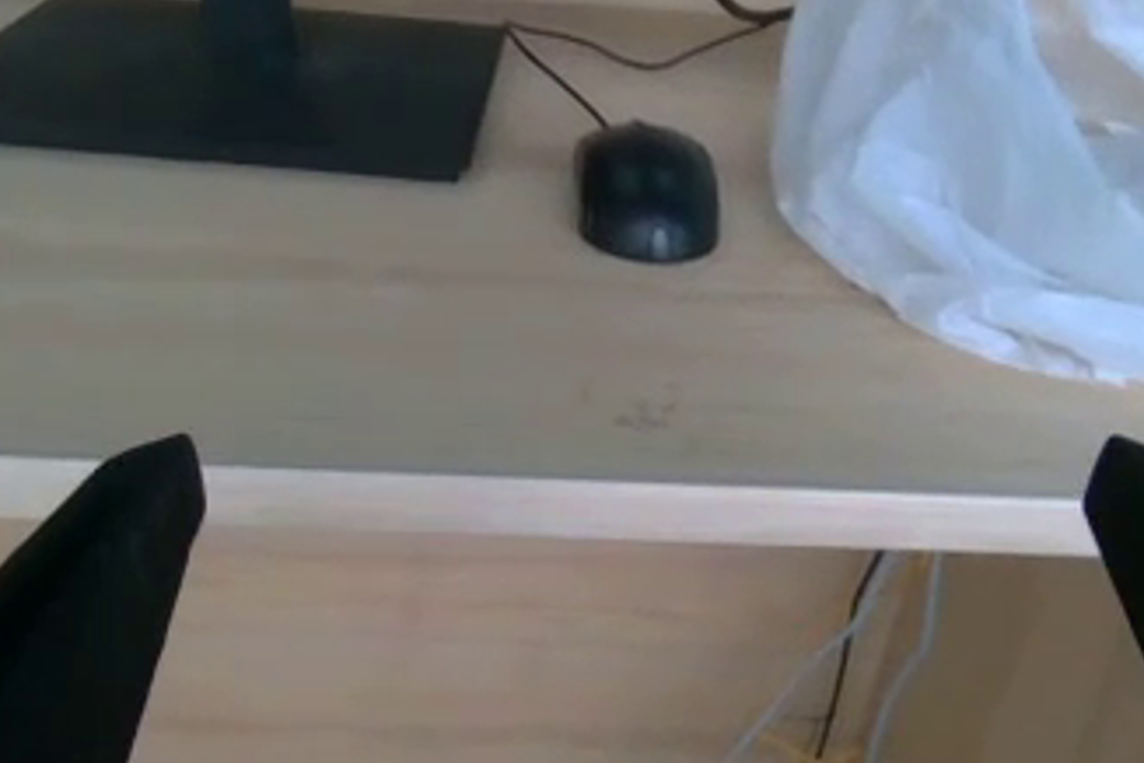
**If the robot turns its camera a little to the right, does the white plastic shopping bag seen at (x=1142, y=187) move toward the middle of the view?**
yes

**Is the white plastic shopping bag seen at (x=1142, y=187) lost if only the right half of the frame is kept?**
no

